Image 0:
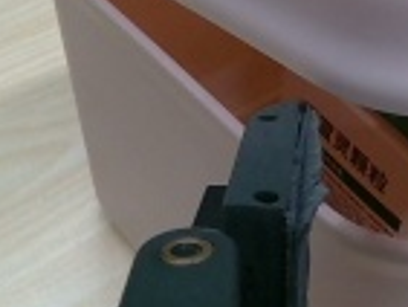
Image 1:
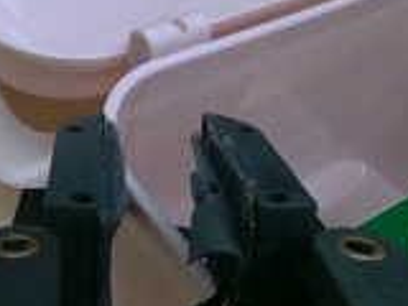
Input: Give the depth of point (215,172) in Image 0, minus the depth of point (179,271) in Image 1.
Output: 6.9 centimeters
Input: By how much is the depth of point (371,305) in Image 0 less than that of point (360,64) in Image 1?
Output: 8.4 centimeters
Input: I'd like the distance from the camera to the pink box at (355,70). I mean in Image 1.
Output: 21.2 centimeters
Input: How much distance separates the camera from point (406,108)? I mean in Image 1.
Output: 26.9 centimeters
